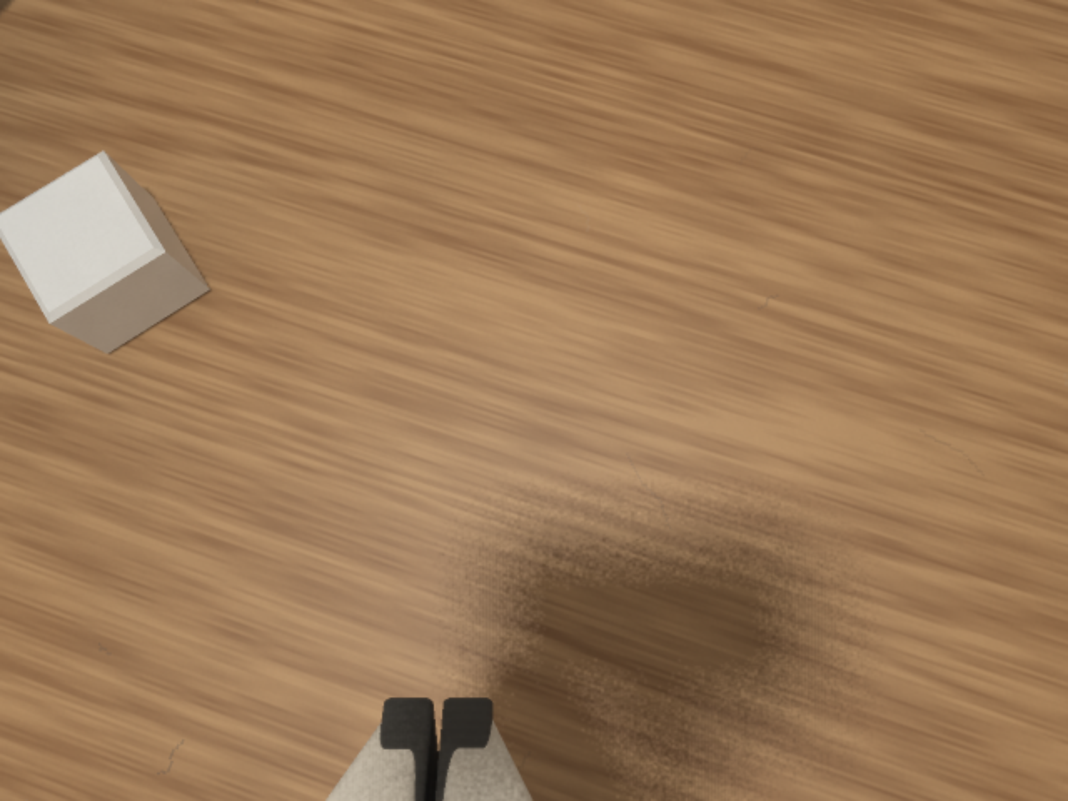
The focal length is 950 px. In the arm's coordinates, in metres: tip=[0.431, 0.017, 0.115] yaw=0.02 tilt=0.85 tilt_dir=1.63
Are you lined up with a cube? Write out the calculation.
Cube: pixel (99, 254)
Going straight down, the gripper lands at: (502, 667)
Gap right in the image ≈ -0.082 m
Gap up in the image ≈ 0.086 m
Image right, in the arm's axes = (cos(yaw), sin(yaw)) = (cos(0.02), sin(0.02)) = (1.000, 0.020)
Image up, in the arm's axes = (-sin(yaw), cos(yaw)) = (-0.020, 1.000)
Move = gap right * image right + gap up * image up = -0.082 * (1.000, 0.020) + 0.086 * (-0.020, 1.000) = (-0.084, 0.084) m
Target = tip + move = (0.431, 0.017) + (-0.084, 0.084) = (0.347, 0.101) m
Length of the move = sqrt((-0.084)^2 + 0.084^2) = 0.119 m
Lined up (within 0.02 m)? 0.119 >= 0.02, so no
